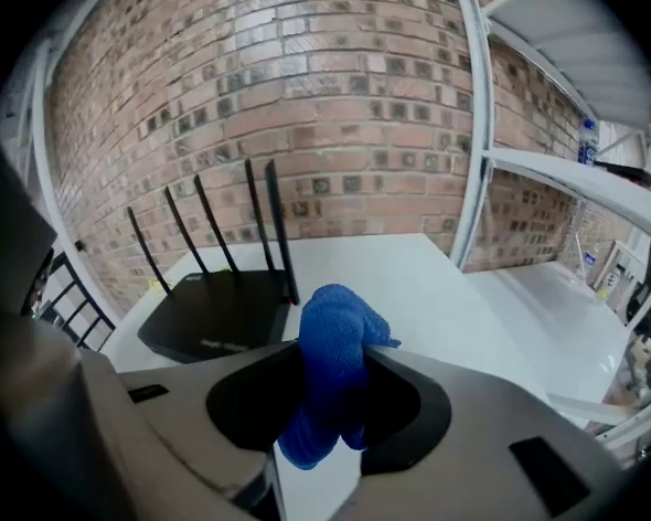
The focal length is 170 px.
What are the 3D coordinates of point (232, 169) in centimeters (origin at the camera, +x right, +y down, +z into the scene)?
(-25.6, -24.7, 39.0)

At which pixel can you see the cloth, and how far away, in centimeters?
(334, 362), 7.8 centimeters

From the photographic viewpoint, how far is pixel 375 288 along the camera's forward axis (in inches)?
11.71

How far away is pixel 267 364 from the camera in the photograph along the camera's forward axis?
0.07m

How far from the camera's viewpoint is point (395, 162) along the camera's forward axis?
36.9cm

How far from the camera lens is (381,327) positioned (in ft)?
0.33

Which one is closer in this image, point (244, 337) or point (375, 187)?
point (244, 337)

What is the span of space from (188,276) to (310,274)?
0.27 meters

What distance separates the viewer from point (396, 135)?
1.087 feet

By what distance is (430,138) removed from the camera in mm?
324

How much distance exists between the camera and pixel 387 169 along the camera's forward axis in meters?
0.38

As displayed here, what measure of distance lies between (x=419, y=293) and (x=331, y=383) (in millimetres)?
259

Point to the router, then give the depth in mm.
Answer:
(219, 314), 217 mm

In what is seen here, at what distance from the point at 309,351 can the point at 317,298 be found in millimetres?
31

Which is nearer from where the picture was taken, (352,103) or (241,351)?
(241,351)

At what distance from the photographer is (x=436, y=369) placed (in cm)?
5.8

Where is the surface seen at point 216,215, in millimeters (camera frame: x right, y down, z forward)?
(-341, -138, 463)

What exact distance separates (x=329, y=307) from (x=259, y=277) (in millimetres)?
224

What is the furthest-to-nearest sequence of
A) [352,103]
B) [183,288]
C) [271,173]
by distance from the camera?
[352,103], [183,288], [271,173]
